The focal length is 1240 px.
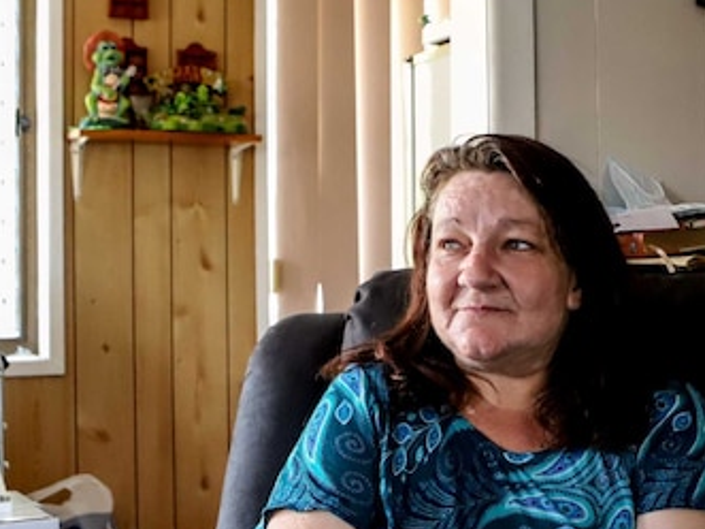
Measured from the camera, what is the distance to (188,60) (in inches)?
154

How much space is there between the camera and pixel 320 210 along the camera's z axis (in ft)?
13.5

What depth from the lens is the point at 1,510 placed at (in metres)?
2.16

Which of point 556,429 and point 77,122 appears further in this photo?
point 77,122

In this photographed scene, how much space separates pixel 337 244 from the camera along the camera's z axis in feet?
13.5

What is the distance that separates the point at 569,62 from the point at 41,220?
7.37 feet

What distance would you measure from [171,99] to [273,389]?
91.8 inches

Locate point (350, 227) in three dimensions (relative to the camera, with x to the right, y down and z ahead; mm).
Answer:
(-3, -123, 4150)

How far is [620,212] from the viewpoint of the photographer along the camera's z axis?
1.93 metres

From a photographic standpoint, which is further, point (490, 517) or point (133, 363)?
point (133, 363)

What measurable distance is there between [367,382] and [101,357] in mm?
2536

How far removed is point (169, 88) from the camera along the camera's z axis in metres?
3.87

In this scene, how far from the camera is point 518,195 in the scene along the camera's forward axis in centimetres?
146

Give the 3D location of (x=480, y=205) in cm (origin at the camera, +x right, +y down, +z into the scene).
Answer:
(15, -7, 146)

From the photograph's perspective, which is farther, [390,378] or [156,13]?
[156,13]

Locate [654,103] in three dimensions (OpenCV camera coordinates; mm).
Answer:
(519, -277, 2091)

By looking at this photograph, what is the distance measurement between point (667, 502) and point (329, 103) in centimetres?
293

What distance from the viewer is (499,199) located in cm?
146

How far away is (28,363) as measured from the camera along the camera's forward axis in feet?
12.4

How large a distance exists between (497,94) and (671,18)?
1.25ft

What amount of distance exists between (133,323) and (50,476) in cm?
51
